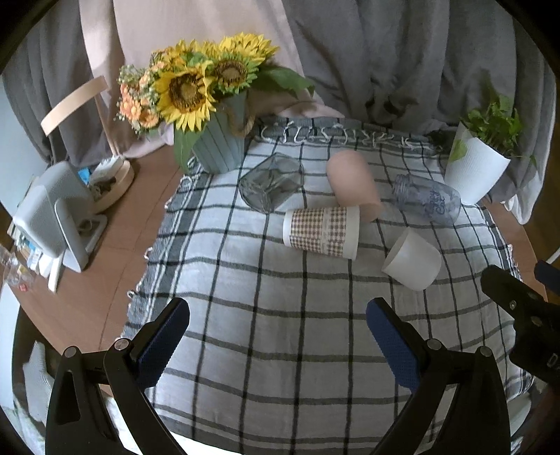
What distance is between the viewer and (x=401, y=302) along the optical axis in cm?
24.1

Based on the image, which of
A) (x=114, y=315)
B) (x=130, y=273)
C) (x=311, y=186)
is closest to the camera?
(x=114, y=315)

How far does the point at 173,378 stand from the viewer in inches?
7.87

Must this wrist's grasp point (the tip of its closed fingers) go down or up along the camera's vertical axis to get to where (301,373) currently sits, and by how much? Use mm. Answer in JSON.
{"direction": "down", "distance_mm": 117}

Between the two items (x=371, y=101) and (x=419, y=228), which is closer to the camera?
(x=419, y=228)

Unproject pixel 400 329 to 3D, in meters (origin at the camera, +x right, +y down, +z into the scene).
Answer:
(0.051, 0.039, 0.074)

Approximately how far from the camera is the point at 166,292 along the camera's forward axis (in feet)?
0.883

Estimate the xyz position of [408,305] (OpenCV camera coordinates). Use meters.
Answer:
(0.173, 0.090, 0.237)

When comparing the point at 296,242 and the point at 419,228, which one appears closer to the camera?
the point at 296,242

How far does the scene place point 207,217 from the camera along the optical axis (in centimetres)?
34.3

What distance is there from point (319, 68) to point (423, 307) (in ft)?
1.734

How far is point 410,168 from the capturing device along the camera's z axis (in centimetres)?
40.2

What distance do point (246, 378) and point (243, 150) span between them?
0.400 metres

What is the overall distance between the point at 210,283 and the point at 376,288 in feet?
0.723

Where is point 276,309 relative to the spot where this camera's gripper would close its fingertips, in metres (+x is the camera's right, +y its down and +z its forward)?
(-0.001, 0.052, 0.121)

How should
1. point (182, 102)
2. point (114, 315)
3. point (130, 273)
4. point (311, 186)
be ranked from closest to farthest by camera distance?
point (182, 102)
point (114, 315)
point (130, 273)
point (311, 186)

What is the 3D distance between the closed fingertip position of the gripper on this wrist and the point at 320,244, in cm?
13.9

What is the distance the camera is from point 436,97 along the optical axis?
0.305 m

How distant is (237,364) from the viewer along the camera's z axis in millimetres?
214

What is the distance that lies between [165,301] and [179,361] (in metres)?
0.086

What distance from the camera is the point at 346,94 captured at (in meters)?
0.394

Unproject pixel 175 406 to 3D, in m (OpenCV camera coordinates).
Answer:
(-0.123, 0.204, 0.177)

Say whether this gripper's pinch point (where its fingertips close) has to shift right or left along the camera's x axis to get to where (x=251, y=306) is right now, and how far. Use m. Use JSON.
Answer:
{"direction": "left", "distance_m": 0.032}

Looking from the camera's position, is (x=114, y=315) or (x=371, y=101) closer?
(x=114, y=315)

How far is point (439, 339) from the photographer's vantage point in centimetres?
20.2

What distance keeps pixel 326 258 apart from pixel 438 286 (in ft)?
0.590

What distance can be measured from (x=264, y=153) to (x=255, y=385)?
1.393 feet
